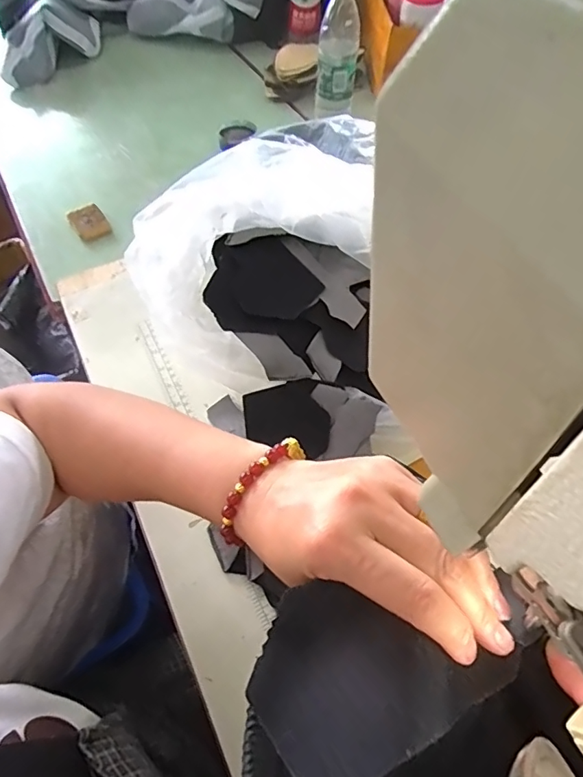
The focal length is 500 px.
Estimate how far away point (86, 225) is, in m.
0.73
